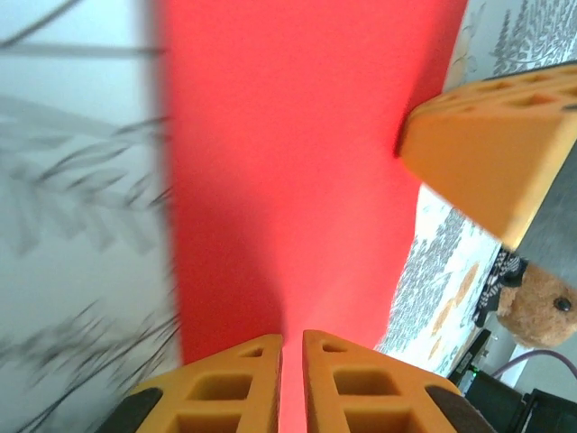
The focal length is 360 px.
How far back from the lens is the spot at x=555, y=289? Approximately 0.403 meters.
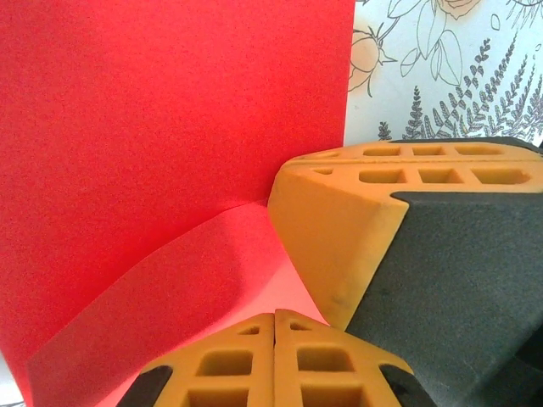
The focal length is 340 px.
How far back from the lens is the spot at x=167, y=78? Approximately 0.070 meters.
